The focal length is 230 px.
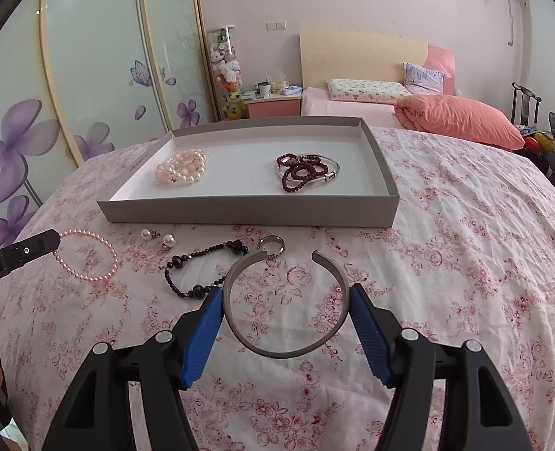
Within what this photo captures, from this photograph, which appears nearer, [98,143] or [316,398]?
[316,398]

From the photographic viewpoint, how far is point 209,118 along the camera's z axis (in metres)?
2.027

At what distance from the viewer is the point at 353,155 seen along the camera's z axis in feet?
0.948

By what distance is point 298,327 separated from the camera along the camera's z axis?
0.458 feet

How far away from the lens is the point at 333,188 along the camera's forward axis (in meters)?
0.241

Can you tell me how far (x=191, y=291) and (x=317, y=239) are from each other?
0.109m

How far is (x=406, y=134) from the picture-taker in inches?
13.52

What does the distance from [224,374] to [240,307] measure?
49 mm

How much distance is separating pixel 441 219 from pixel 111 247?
0.350 m

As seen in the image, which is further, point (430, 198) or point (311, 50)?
point (311, 50)

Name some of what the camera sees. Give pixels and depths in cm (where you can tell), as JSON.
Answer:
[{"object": "black bead bracelet", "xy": [199, 268]}, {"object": "small silver ring", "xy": [272, 244]}, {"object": "flat grey tray", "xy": [249, 210], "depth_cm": 19.8}, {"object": "big bed cover", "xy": [458, 248], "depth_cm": 16.1}]

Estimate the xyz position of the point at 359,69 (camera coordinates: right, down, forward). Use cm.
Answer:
(70.7, -139.4, 165.2)

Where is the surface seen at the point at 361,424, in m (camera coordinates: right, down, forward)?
(0.044, 0.109, 0.087)

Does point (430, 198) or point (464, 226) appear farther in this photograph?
point (430, 198)

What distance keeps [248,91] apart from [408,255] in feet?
7.152

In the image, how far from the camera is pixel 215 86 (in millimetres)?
1896

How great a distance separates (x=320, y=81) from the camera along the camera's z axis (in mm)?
1797

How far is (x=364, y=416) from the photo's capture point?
90 mm
